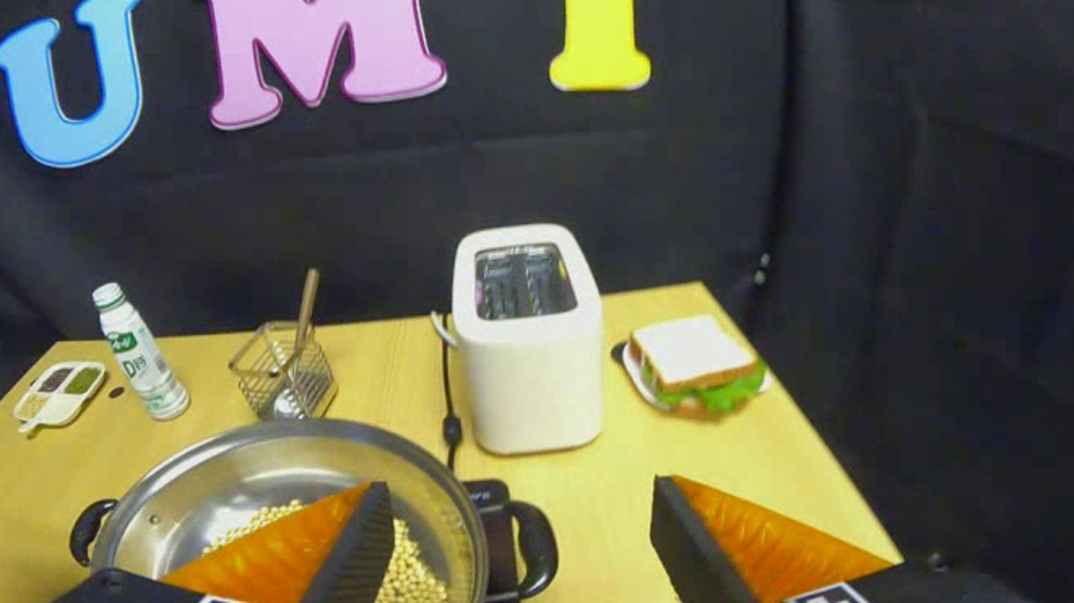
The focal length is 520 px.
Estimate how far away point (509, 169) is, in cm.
81.9
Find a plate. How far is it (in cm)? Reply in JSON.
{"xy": [640, 386], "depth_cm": 52.4}
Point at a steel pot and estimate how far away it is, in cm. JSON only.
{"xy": [236, 477], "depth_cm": 34.0}
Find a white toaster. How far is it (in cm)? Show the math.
Location: (527, 338)
Edges: (450, 343), (604, 336)
Span in pixels = √((604 − 450)² + (343 − 336)²) = 154 px
True span ≈ 12.5 cm
Depth = focal length × true span ÷ span in pixels = 520 × 12.5 ÷ 154 = 42.2 cm
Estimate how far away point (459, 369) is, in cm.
62.1
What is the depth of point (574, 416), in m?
0.446
